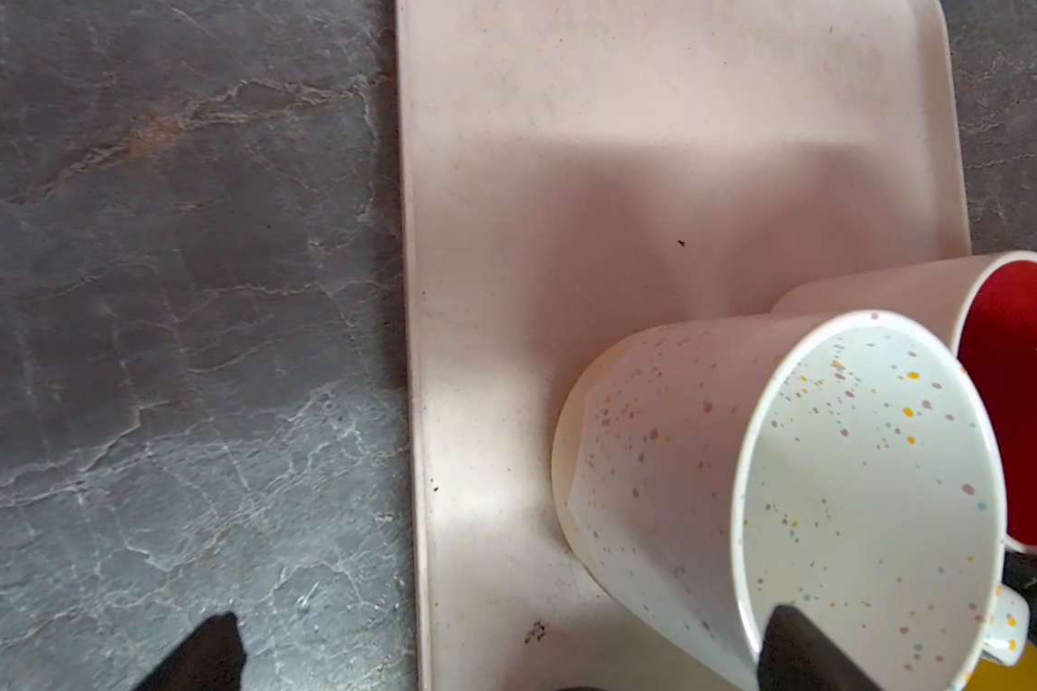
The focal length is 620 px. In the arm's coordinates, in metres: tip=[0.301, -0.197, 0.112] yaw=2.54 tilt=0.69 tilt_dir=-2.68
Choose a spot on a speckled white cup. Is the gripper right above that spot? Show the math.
Speckled white cup: at (865, 490)
Going straight down, the gripper lands at: (368, 514)
Error right in the picture ≈ 0.132 m
Error up in the picture ≈ 0.007 m
Picture right, in the arm's axes = (cos(yaw), sin(yaw)) = (cos(2.54), sin(2.54)) = (-0.824, 0.566)
Picture up, in the arm's axes = (-sin(yaw), cos(yaw)) = (-0.566, -0.824)
Move = error right × picture right + error up × picture up = 0.132 × (-0.824, 0.566) + 0.007 × (-0.566, -0.824) = (-0.113, 0.069) m
Goal = tip + move = (0.301, -0.197) + (-0.113, 0.069) = (0.188, -0.128) m
Length of the move = √((-0.113)² + 0.069²) = 0.132 m
Lined up (within 0.02 m)? 0.132 ≥ 0.02, so no
